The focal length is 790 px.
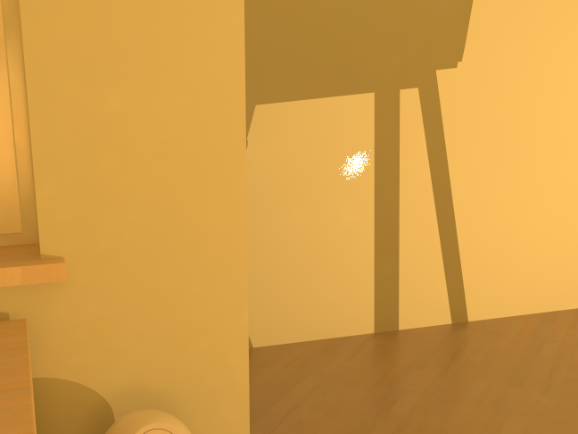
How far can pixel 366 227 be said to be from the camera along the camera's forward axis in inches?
137

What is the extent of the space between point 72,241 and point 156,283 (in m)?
0.21

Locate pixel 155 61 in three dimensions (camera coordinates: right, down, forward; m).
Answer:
(-0.28, -0.33, 1.67)

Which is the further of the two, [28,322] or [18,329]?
[28,322]

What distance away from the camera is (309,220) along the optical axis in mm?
3390

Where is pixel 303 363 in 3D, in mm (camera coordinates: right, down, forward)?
(61, 605, 3260)

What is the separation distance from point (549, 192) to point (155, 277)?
8.28 ft

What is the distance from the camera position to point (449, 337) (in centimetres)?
356

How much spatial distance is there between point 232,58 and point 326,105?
162cm

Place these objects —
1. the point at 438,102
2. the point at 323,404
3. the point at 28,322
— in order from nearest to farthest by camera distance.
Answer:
1. the point at 28,322
2. the point at 323,404
3. the point at 438,102

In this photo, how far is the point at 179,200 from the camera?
1.74 m

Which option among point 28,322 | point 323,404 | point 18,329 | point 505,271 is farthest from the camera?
point 505,271

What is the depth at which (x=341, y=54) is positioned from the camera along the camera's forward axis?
10.8 ft

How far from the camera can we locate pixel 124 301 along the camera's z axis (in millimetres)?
1748

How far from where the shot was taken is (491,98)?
3.56 metres

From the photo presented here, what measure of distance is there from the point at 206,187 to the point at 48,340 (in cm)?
49

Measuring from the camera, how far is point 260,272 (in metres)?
3.36

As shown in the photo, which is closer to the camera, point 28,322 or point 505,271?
point 28,322

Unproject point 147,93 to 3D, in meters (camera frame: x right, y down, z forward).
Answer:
(-0.30, -0.26, 1.68)

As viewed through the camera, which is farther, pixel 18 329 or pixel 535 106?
pixel 535 106

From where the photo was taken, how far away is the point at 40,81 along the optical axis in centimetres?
160

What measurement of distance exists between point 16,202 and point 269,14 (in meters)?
1.69

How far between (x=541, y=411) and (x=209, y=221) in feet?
5.47
